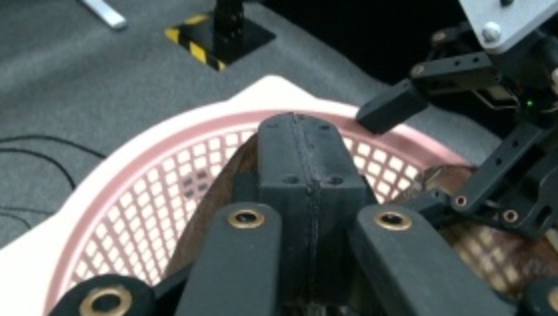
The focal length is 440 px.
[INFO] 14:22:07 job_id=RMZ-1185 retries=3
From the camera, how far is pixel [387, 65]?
In camera coordinates, pixel [387, 65] has a depth of 1.56 m.

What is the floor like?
The floor is covered with grey carpet.

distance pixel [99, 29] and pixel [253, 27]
The distance separating pixel [99, 29] and pixel [253, 27] is roughly 0.66 m.

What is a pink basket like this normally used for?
holding or carrying items

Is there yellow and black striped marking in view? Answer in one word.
Yes

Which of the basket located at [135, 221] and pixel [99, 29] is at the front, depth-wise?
Between the basket located at [135, 221] and pixel [99, 29], the one that comes first in depth is the basket located at [135, 221].

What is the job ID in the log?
RMZ-1185

